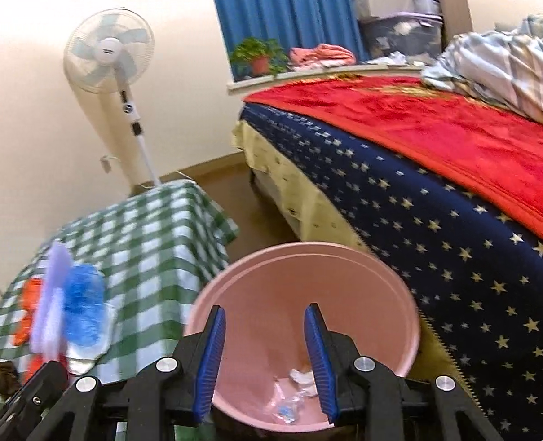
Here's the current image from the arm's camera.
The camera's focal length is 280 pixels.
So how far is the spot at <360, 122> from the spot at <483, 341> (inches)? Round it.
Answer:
12
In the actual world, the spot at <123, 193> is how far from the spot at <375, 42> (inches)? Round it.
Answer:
91
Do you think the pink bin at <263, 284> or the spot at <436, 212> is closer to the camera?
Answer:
spot at <436, 212>
